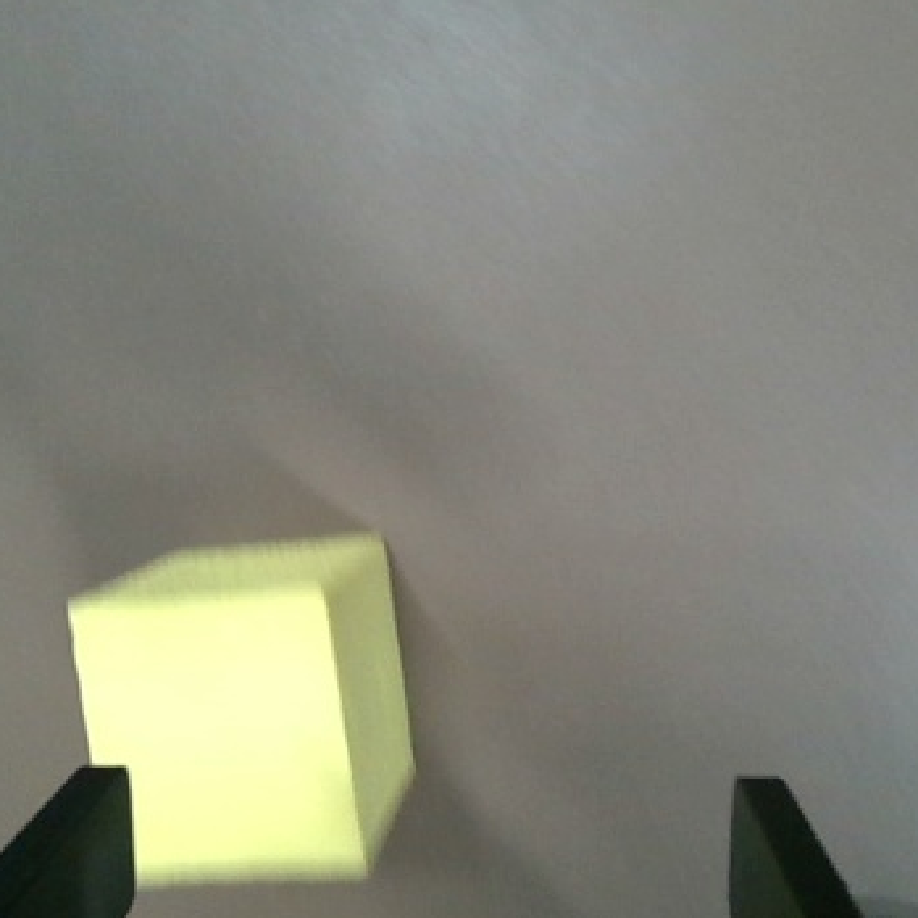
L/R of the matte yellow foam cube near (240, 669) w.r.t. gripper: Left.
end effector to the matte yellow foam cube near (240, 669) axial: 5.9 cm.
